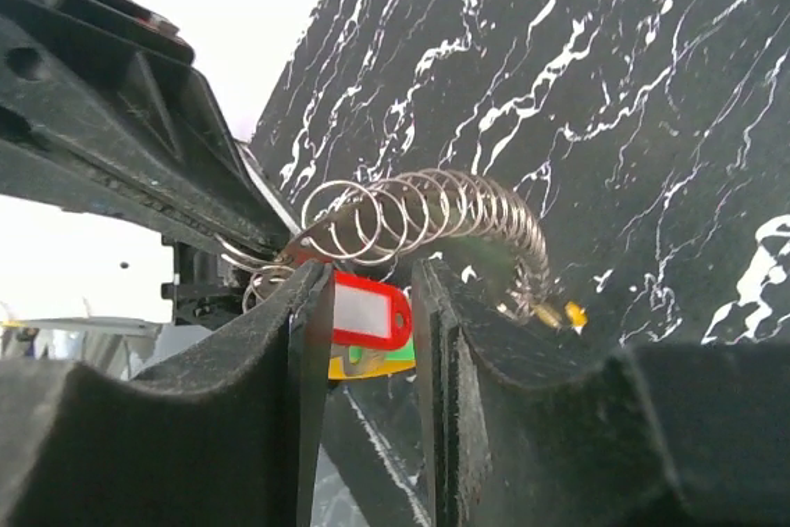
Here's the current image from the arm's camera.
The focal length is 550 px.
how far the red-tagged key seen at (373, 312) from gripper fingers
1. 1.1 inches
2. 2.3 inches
1.
